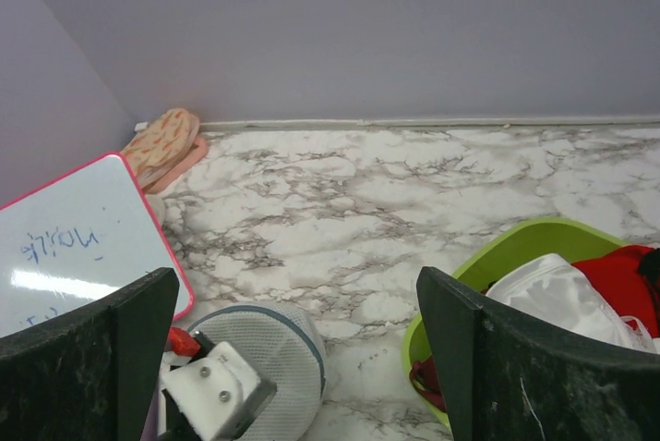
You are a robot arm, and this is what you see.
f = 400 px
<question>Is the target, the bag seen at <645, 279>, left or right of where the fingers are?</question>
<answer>For the bag seen at <645, 279>, it's right.</answer>
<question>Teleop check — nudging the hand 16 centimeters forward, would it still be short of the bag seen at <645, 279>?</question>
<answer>No.</answer>
